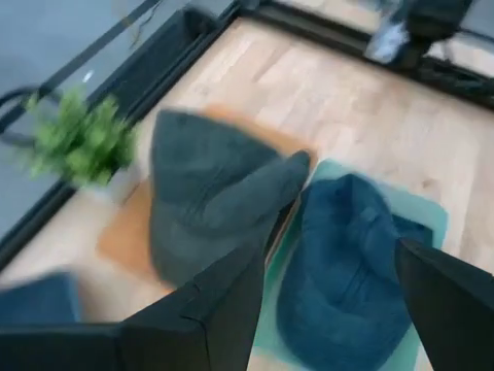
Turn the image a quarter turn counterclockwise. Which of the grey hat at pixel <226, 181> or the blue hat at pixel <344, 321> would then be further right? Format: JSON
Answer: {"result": "the blue hat"}
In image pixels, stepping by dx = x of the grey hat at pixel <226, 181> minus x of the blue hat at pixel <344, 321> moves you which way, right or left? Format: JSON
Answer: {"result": "left"}
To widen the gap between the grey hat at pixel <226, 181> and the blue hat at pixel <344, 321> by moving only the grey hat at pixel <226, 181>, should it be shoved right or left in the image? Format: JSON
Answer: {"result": "left"}
